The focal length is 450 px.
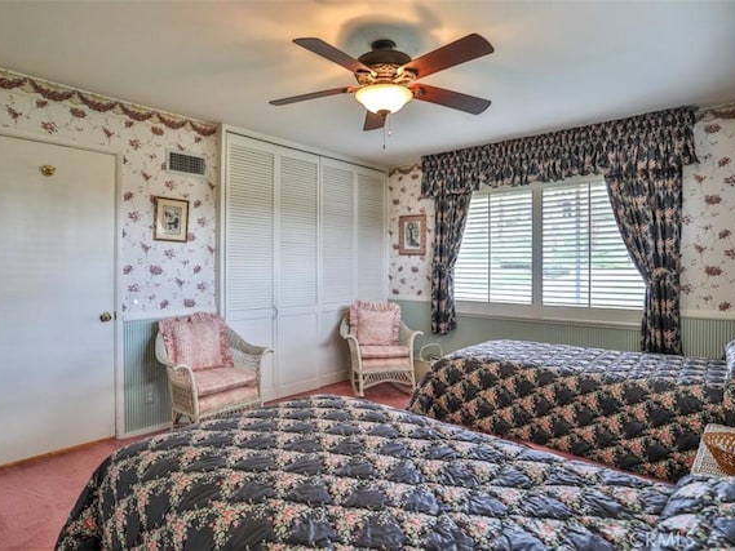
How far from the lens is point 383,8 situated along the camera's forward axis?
2141mm

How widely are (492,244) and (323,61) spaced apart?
276 cm

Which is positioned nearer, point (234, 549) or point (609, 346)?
point (234, 549)

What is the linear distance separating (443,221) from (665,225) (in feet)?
6.73

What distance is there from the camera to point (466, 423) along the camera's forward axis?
9.59ft

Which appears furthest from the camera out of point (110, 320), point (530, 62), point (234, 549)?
point (110, 320)

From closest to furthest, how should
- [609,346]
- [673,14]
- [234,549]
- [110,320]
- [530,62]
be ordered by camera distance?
[234,549] < [673,14] < [530,62] < [110,320] < [609,346]

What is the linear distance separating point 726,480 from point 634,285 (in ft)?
10.1

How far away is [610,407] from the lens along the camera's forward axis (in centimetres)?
251

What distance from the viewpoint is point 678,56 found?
264cm

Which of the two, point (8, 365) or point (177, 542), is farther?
point (8, 365)

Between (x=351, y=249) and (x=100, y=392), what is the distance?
2857mm

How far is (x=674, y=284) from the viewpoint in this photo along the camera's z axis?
11.9ft

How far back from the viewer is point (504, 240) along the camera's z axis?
4.64 m

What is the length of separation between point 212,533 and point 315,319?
363 centimetres

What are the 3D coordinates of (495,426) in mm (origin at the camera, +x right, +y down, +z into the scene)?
(798, 944, 2809)

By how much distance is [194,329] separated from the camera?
3.57m

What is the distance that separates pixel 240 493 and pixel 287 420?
0.60m

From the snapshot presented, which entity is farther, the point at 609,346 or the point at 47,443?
the point at 609,346

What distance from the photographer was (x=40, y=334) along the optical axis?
300cm

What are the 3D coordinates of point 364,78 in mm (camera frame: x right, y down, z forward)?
(-15, -1072, 2422)

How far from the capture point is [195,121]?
3802 millimetres

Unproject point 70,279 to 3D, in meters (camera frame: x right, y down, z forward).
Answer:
(-2.11, 0.03, 3.13)
